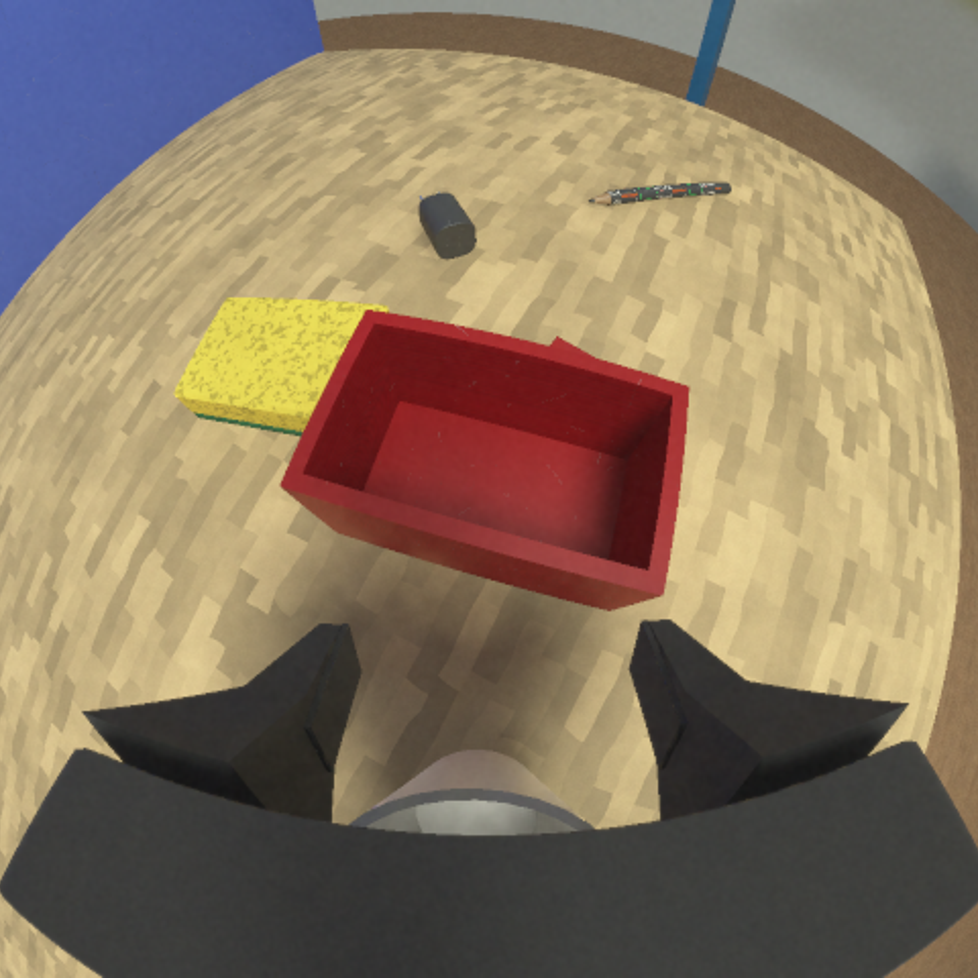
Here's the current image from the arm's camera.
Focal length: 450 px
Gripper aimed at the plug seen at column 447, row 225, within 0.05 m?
no
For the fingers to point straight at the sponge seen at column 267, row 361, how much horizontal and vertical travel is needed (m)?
0.109 m left / 0.046 m up
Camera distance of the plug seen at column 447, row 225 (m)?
around 0.225 m
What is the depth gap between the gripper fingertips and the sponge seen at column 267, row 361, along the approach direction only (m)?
around 0.130 m
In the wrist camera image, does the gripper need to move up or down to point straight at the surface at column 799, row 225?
up
